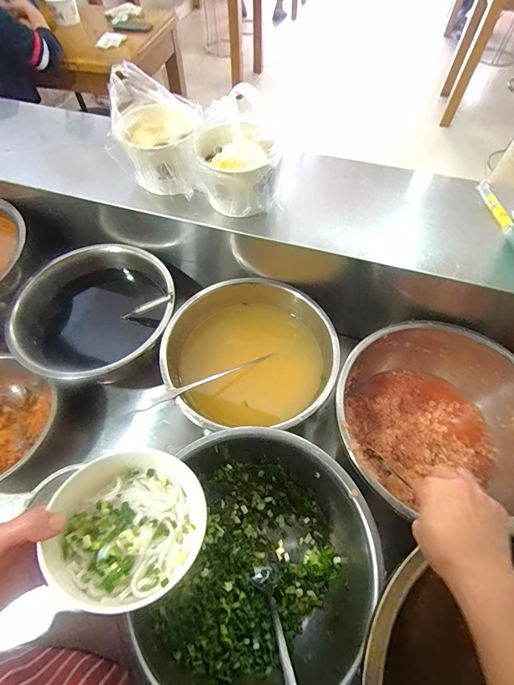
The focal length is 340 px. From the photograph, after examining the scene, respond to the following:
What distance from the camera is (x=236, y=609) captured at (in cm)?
42.8

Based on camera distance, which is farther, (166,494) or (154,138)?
(154,138)

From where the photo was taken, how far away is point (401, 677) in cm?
35.8

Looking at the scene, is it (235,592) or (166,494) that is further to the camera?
(235,592)

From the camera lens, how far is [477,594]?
0.26 metres

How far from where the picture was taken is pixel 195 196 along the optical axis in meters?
0.59

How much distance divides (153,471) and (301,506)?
24.9cm

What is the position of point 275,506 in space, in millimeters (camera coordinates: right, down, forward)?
(27, 238, 497)

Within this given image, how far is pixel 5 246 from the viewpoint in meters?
0.77

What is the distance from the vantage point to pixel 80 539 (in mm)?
308

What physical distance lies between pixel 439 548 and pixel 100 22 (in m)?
2.24

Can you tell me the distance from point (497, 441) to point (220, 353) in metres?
0.49

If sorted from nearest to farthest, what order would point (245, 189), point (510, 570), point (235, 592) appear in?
1. point (510, 570)
2. point (235, 592)
3. point (245, 189)

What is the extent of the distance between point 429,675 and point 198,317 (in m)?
0.55

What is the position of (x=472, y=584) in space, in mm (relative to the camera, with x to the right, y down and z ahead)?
(164, 185, 261)

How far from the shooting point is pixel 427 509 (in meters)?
0.31

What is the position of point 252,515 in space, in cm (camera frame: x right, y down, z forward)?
(-0.6, 24.6, 48.7)

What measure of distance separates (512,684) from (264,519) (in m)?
0.32

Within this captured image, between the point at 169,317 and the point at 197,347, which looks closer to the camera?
the point at 169,317

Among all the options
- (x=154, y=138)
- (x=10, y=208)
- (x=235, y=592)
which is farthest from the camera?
(x=10, y=208)

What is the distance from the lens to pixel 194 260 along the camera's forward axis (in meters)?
0.72

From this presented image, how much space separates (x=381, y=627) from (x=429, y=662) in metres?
0.09

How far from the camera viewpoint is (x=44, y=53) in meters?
1.30
